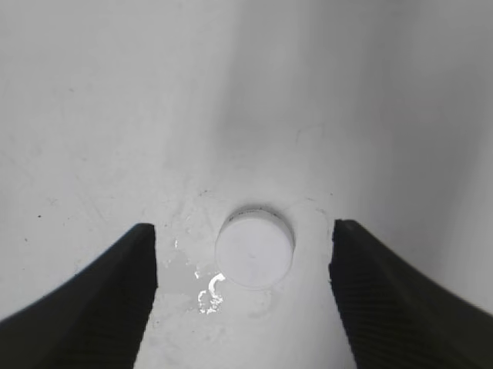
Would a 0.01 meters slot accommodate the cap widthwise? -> no
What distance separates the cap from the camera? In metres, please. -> 0.179 meters
